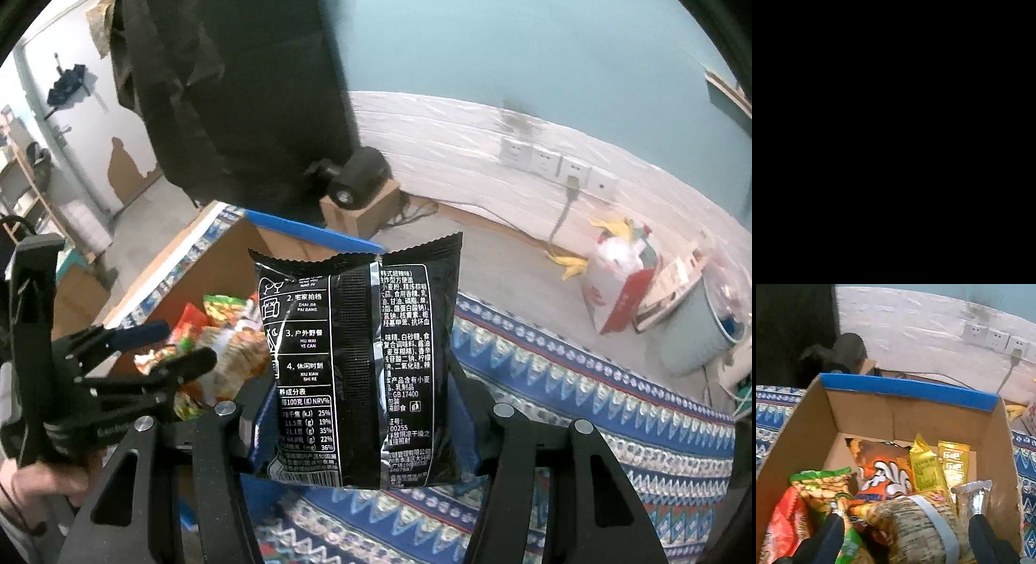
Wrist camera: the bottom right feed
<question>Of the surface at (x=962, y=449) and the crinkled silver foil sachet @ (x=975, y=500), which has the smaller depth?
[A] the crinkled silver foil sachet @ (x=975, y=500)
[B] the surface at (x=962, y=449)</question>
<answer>[A] the crinkled silver foil sachet @ (x=975, y=500)</answer>
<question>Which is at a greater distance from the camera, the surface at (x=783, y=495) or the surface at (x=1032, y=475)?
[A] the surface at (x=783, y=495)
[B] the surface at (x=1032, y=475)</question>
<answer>[B] the surface at (x=1032, y=475)</answer>
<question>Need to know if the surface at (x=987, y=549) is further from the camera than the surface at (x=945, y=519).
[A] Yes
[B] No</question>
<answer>[B] No</answer>
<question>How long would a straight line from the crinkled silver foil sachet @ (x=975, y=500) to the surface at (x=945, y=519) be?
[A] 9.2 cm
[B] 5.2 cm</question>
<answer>[A] 9.2 cm</answer>
